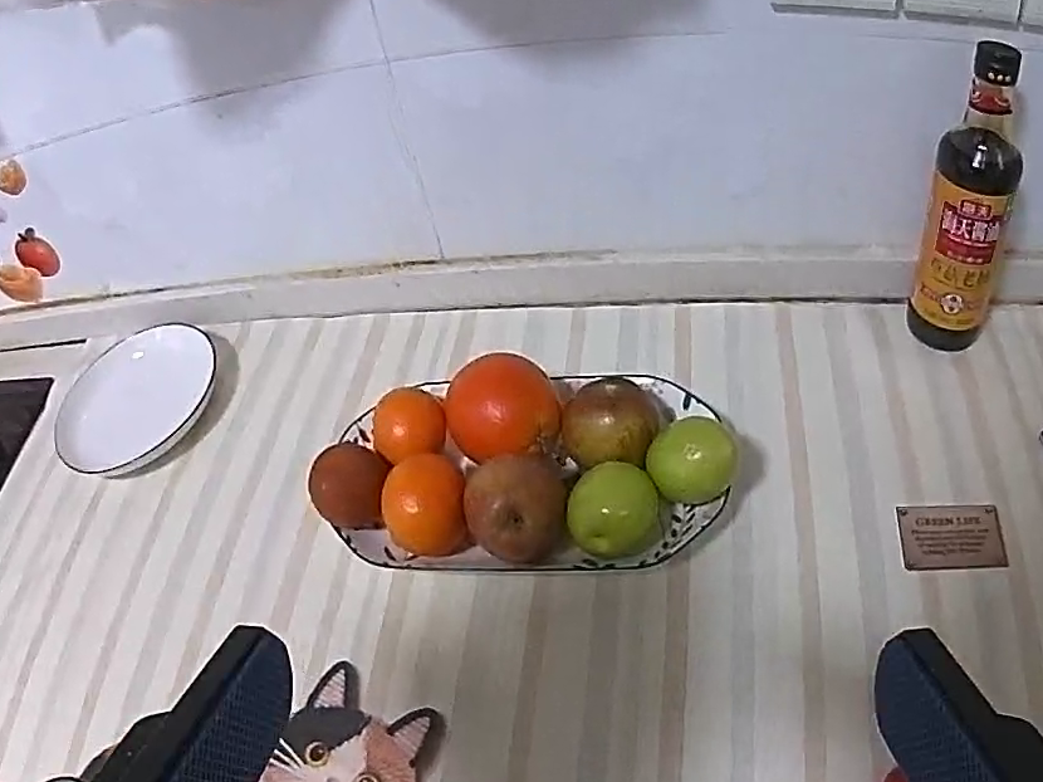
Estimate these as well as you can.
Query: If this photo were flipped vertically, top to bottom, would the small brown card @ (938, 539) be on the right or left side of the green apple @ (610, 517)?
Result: right
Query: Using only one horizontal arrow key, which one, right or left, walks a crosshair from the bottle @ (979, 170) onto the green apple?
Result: left
